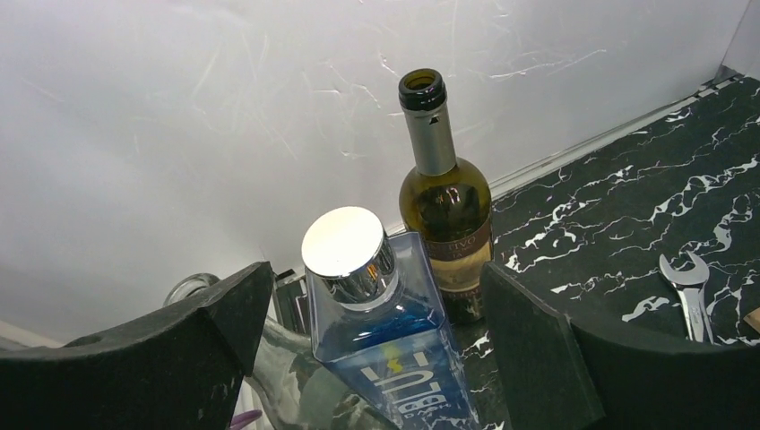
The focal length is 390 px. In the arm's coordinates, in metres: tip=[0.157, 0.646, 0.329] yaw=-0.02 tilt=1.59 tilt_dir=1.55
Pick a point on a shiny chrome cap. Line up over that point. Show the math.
Shiny chrome cap: pixel (347, 251)
Spot straight below the gripper: (360, 264)
Gap right in the image ≈ -0.002 m
Gap up in the image ≈ 0.001 m
Image right, in the arm's axes = (cos(yaw), sin(yaw)) = (cos(-0.02), sin(-0.02)) = (1.000, -0.020)
Image up, in the arm's axes = (-sin(yaw), cos(yaw)) = (0.020, 1.000)
Move = gap right × image right + gap up × image up = -0.002 × (1.000, -0.020) + 0.001 × (0.020, 1.000) = (-0.002, 0.001) m
Target = tip + move = (0.157, 0.646) + (-0.002, 0.001) = (0.155, 0.647) m
Length of the move = √((-0.002)² + 0.001²) = 0.002 m
Lined up before moving (within 0.02 m)? 0.002 < 0.02, so yes
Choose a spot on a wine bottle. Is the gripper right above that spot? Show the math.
Wine bottle: pixel (444, 196)
Spot straight below the gripper: (360, 264)
Gap right in the image ≈ 0.035 m
Gap up in the image ≈ 0.115 m
Image right, in the arm's axes = (cos(yaw), sin(yaw)) = (cos(-0.02), sin(-0.02)) = (1.000, -0.020)
Image up, in the arm's axes = (-sin(yaw), cos(yaw)) = (0.020, 1.000)
Move = gap right × image right + gap up × image up = 0.035 × (1.000, -0.020) + 0.115 × (0.020, 1.000) = (0.037, 0.114) m
Target = tip + move = (0.157, 0.646) + (0.037, 0.114) = (0.194, 0.760) m
Length of the move = √(0.037² + 0.114²) = 0.120 m
Lined up (within 0.02 m)? 0.120 ≥ 0.02, so no
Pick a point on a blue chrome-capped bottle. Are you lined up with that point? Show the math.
Blue chrome-capped bottle: pixel (384, 344)
Spot straight below the gripper: (360, 264)
Gap right in the image ≈ 0.000 m
Gap up in the image ≈ -0.017 m
Image right, in the arm's axes = (cos(yaw), sin(yaw)) = (cos(-0.02), sin(-0.02)) = (1.000, -0.020)
Image up, in the arm's axes = (-sin(yaw), cos(yaw)) = (0.020, 1.000)
Move = gap right × image right + gap up × image up = 0.000 × (1.000, -0.020) + (-0.017) × (0.020, 1.000) = (0.000, -0.017) m
Target = tip + move = (0.157, 0.646) + (0.000, -0.017) = (0.157, 0.629) m
Length of the move = √(0.000² + (-0.017)²) = 0.017 m
Lined up (within 0.02 m)? 0.017 < 0.02, so yes
